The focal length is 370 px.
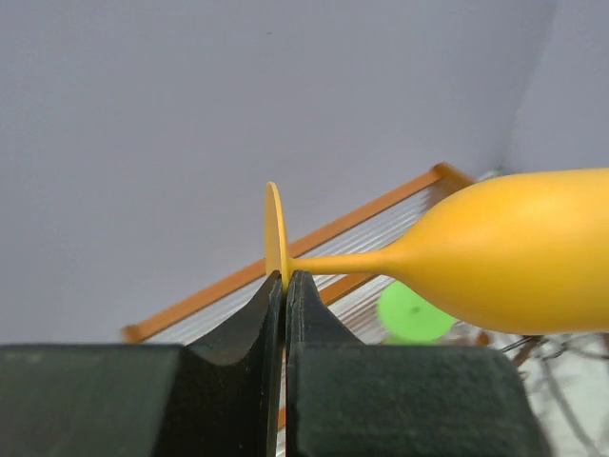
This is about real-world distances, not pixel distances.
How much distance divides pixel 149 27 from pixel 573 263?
459 millimetres

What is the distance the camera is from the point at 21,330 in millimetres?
552

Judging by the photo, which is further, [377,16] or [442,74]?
[442,74]

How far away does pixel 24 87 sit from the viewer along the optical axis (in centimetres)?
38.6

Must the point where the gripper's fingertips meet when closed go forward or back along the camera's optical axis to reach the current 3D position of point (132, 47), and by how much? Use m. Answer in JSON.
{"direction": "forward", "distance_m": 0.266}

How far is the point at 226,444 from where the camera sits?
5.1 cm

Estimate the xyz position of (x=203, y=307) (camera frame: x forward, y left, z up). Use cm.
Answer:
(44.4, 12.5, -8.8)

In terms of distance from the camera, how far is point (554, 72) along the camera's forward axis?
31.60 inches

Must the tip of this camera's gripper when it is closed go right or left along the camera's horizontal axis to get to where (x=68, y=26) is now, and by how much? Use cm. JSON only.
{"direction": "left", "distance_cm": 23.7}

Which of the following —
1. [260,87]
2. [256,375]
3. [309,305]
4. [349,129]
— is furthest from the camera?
[349,129]

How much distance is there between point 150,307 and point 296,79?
45.7 centimetres

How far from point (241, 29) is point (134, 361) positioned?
512 millimetres

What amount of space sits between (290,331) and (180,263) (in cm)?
59.0

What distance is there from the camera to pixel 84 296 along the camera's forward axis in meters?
0.575

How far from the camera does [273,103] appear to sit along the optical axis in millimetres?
551

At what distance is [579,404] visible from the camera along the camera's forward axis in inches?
23.23

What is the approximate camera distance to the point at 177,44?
17.22 inches

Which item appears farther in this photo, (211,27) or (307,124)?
(307,124)

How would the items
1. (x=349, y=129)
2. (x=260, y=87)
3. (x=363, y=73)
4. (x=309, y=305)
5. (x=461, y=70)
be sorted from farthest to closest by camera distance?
(x=461, y=70), (x=349, y=129), (x=363, y=73), (x=260, y=87), (x=309, y=305)

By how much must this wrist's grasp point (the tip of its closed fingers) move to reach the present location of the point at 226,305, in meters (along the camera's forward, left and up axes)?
(0.308, 0.092, -0.069)

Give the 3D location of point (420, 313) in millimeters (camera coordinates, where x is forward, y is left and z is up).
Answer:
(360, -108, -77)

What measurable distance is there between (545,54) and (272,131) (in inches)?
25.80

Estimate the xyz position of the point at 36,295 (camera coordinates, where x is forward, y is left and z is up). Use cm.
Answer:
(53.2, 39.1, -8.9)

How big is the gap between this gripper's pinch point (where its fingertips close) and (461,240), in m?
0.071

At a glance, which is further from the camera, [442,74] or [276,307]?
[442,74]

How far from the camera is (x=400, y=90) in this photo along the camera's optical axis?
0.670 meters

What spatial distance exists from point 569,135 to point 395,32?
526 mm
